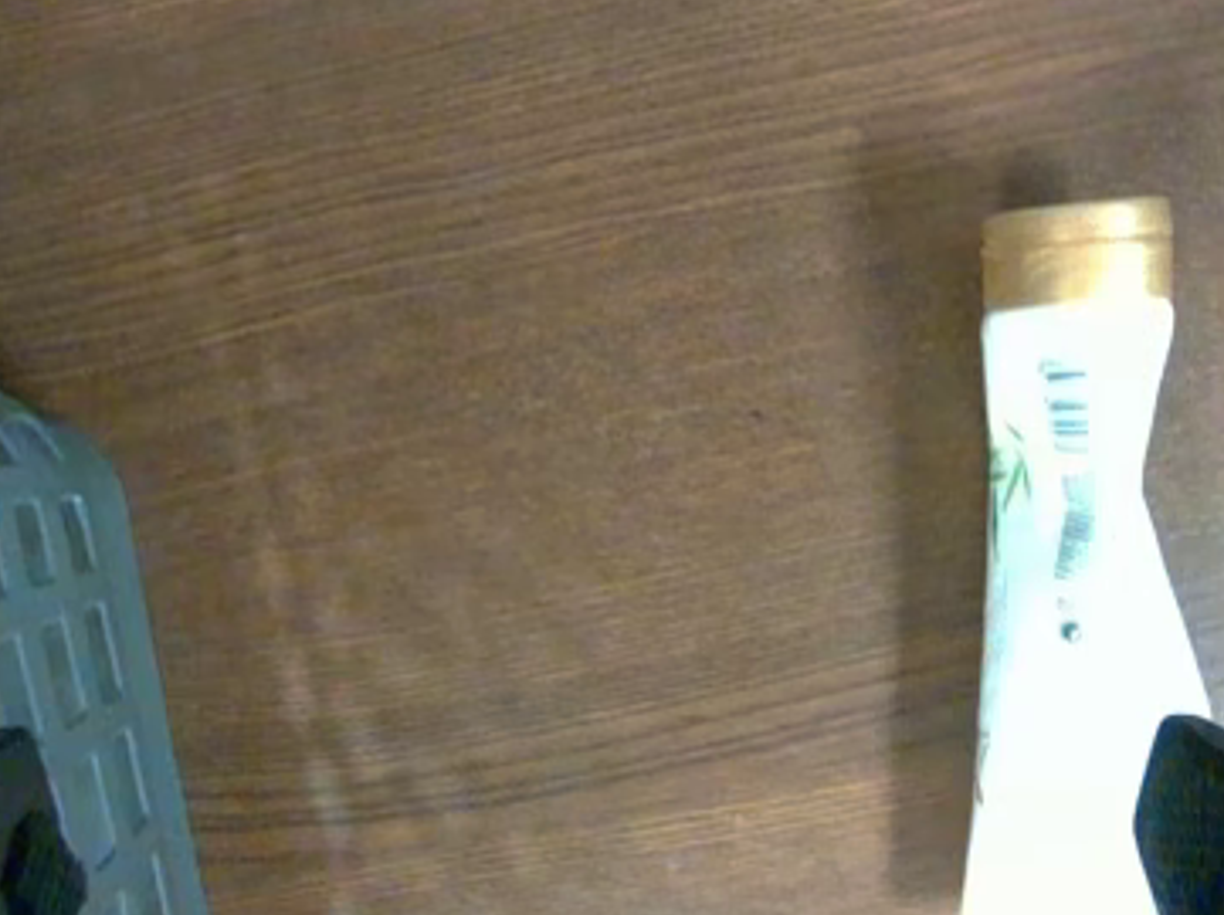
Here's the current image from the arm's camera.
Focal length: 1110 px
Input: If this photo were printed across a two-page spread, which page would the white tube be on, left or right?
Output: right
Input: In OpenGL-style texture coordinates with v = 0 at the bottom of the image, which has the greater v, the gold cap at pixel column 1086, row 252 or the white tube?
Output: the gold cap
